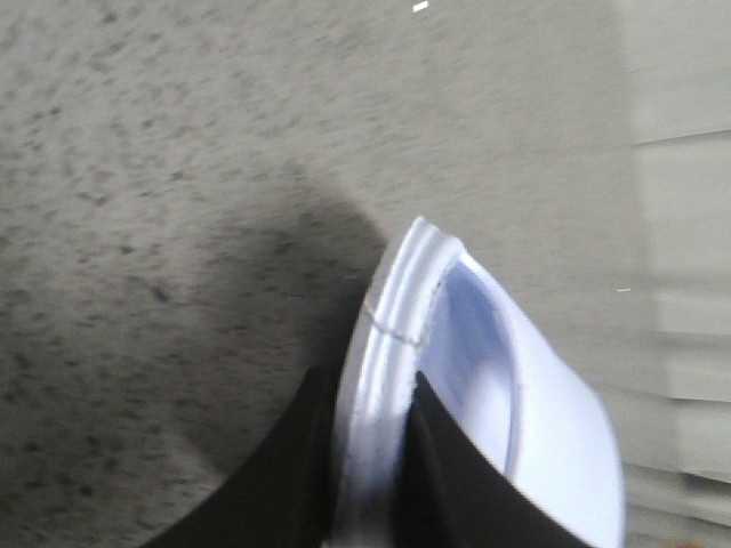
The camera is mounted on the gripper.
I need to know which is nearer the camera, point (x=35, y=247) or point (x=278, y=362).
That's point (x=35, y=247).
Of the two, point (x=573, y=387) and point (x=347, y=285), which one is farther back?
It would be point (x=347, y=285).
Measure point (x=504, y=115) to point (x=713, y=119), straight line. Answer in centimetres.
roughly 29.9 cm
